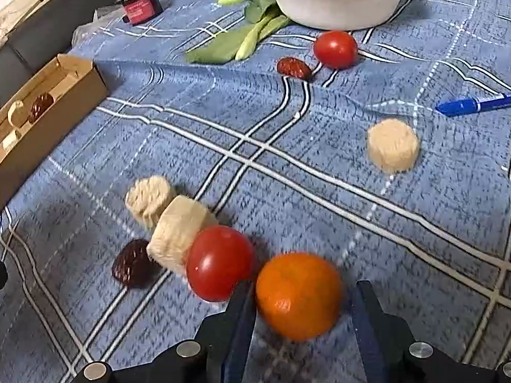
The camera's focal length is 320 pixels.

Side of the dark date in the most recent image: left.
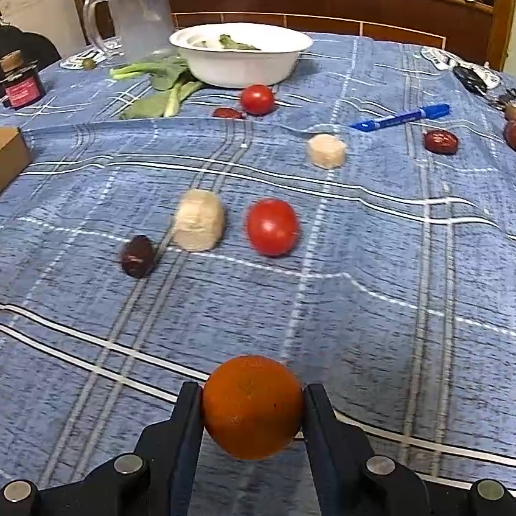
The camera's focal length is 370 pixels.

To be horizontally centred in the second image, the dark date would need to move right.
